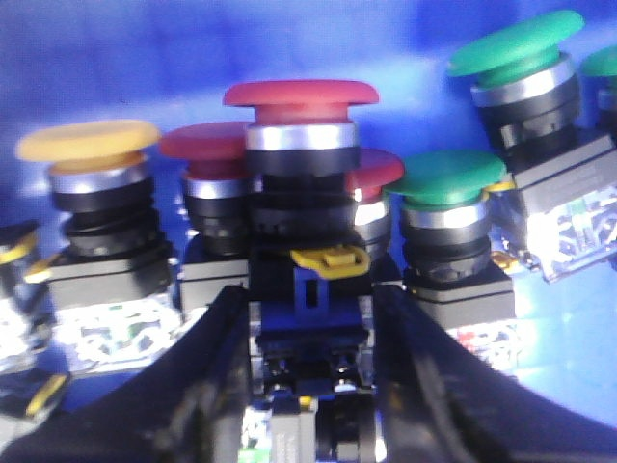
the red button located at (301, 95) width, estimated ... 10 millimetres
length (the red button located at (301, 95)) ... 39 millimetres
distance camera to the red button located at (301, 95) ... 112 millimetres
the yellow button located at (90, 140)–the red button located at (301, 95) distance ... 59 millimetres
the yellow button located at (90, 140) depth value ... 127 millimetres
